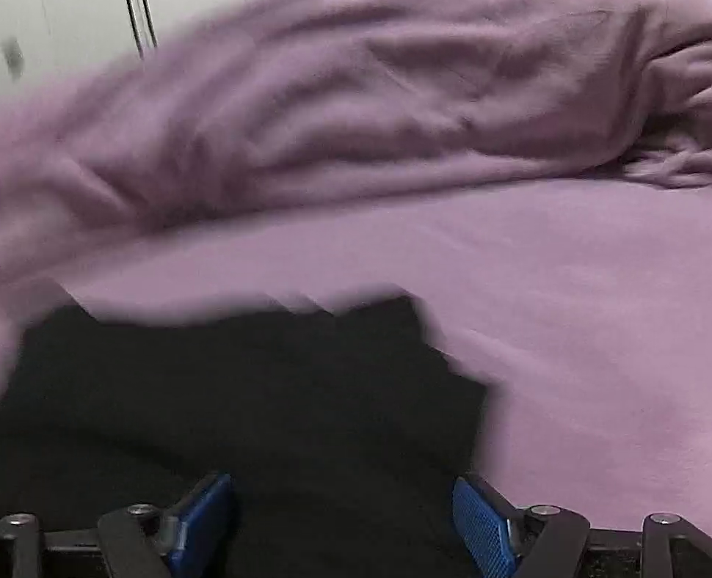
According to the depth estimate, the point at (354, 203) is 49 centimetres from the camera.
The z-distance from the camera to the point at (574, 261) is 32 centimetres.
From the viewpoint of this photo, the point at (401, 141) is 48 centimetres away.
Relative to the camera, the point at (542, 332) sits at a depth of 26 centimetres.
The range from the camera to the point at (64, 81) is 70 centimetres.
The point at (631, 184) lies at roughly 44 centimetres from the camera.
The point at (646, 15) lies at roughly 40 centimetres from the camera.
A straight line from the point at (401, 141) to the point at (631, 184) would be 21 centimetres long.
